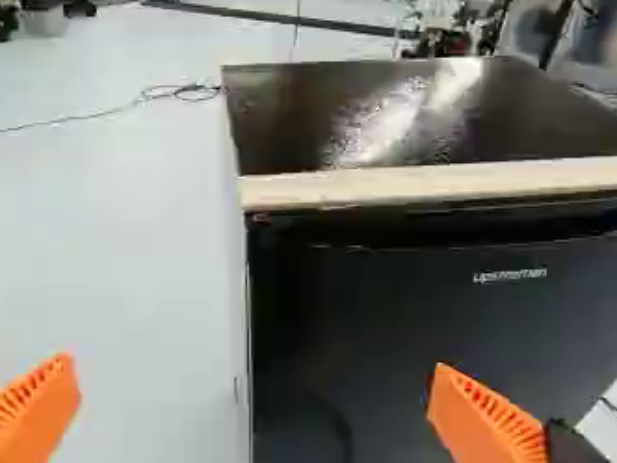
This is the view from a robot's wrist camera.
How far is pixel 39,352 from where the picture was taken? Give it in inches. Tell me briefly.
Approximately 45.2in.
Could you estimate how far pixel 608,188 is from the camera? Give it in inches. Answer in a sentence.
It's 17.1in away.
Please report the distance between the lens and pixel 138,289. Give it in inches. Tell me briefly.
54.7in from the camera.
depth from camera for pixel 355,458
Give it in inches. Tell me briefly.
Maybe 23.2in.
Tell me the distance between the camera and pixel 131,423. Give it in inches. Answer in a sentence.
The depth is 39.6in.
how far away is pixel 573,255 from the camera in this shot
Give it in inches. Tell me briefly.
16.7in.
